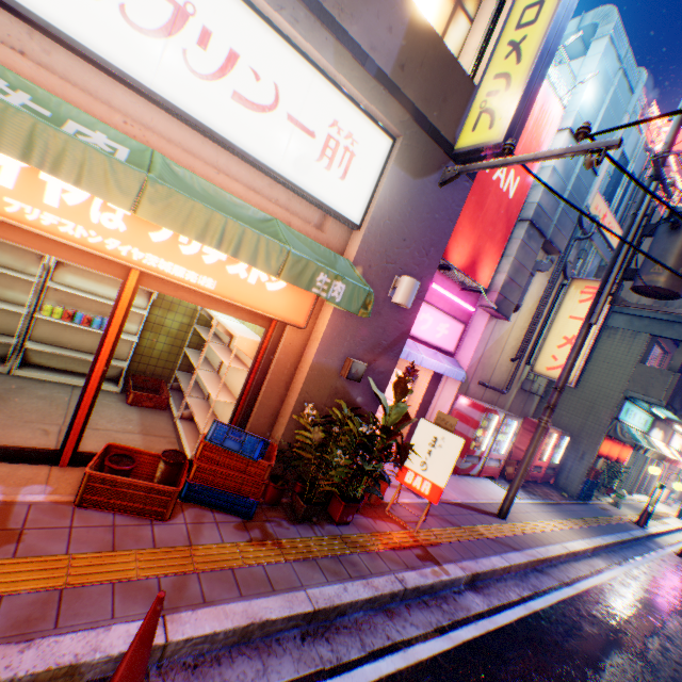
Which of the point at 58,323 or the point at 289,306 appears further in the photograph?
the point at 58,323

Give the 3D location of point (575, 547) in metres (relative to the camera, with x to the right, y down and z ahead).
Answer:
(5.35, 4.70, 7.77)

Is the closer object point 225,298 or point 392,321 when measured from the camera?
point 225,298

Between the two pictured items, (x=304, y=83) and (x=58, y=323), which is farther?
(x=58, y=323)

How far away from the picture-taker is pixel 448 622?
4.18 metres

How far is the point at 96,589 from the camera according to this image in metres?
2.72

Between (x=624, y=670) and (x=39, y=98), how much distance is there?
9.21 m

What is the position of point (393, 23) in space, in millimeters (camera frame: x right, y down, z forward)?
(649, -3900, 4195)

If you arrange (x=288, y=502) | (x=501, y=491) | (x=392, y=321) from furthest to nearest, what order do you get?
1. (x=501, y=491)
2. (x=392, y=321)
3. (x=288, y=502)

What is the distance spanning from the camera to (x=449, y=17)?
5277 mm

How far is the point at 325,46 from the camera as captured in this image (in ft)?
12.6

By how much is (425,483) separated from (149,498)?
417cm

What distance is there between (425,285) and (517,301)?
19.4 ft

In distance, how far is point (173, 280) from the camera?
384cm

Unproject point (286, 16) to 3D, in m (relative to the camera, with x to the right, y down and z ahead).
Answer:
(-0.57, -3.39, 3.56)

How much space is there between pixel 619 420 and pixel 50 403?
1678 centimetres

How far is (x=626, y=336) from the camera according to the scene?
41.9 feet

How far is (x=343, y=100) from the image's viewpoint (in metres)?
4.23

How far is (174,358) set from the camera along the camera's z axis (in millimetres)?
7043

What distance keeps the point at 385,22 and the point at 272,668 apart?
6823mm

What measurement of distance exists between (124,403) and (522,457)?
8171 millimetres

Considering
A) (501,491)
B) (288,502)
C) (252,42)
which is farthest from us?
(501,491)

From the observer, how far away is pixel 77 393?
557cm
